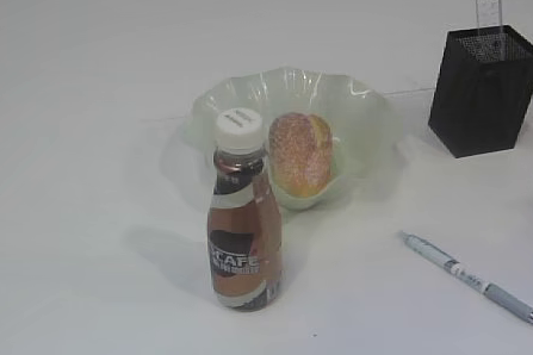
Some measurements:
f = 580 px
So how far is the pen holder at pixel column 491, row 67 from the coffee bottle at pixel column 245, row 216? The distance is about 31.1 cm.
